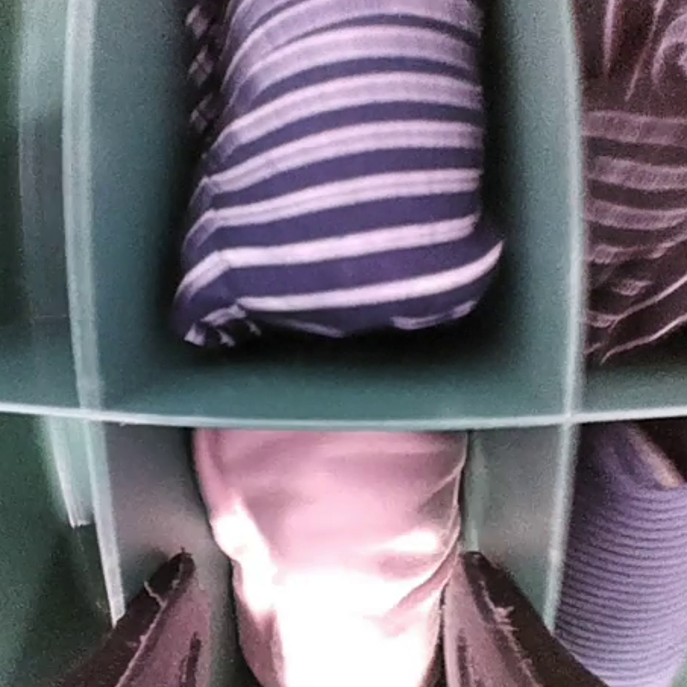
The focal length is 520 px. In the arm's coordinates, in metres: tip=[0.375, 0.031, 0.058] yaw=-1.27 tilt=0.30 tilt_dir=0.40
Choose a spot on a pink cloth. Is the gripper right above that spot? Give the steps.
Pink cloth: at (335, 523)
Where the gripper would land: (326, 605)
Offset right in the picture: about 0.002 m
Offset up in the picture: about 0.022 m
Picture right, in the arm's axes = (cos(yaw), sin(yaw)) = (cos(-1.27), sin(-1.27)) = (0.296, -0.955)
Picture up, in the arm's axes = (-sin(yaw), cos(yaw)) = (0.955, 0.296)
Move = offset right * picture right + offset up * picture up = 0.002 * (0.296, -0.955) + 0.022 * (0.955, 0.296) = (0.022, 0.005) m
New position = tip + move = (0.375, 0.031) + (0.022, 0.005) = (0.397, 0.036) m
Distance to move = sqrt(0.022^2 + 0.005^2) = 0.023 m
Lined up (within 0.02 m)? 0.023 >= 0.02, so no
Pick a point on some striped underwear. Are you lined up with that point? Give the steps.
Striped underwear: at (335, 226)
Where the gripper would land: (326, 605)
Offset right in the picture: about 0.002 m
Offset up in the picture: about 0.071 m
Picture right, in the arm's axes = (cos(yaw), sin(yaw)) = (cos(-1.27), sin(-1.27)) = (0.296, -0.955)
Picture up, in the arm's axes = (-sin(yaw), cos(yaw)) = (0.955, 0.296)
Move = offset right * picture right + offset up * picture up = 0.002 * (0.296, -0.955) + 0.071 * (0.955, 0.296) = (0.068, 0.019) m
New position = tip + move = (0.375, 0.031) + (0.068, 0.019) = (0.443, 0.050) m
Distance to move = sqrt(0.068^2 + 0.019^2) = 0.071 m
Lined up (within 0.02 m)? 0.071 >= 0.02, so no
